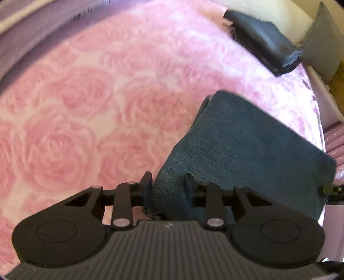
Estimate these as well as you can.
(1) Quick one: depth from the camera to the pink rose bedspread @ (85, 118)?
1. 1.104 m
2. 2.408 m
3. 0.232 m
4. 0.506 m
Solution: 3
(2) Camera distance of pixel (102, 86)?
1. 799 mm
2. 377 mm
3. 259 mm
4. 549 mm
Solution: 3
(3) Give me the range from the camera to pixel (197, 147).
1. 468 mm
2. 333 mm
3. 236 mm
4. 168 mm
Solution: 4
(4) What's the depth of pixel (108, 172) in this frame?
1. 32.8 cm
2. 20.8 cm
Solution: 2
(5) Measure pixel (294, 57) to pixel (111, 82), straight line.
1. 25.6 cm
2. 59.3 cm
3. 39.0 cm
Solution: 2
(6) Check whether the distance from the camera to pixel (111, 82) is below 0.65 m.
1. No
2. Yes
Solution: 2
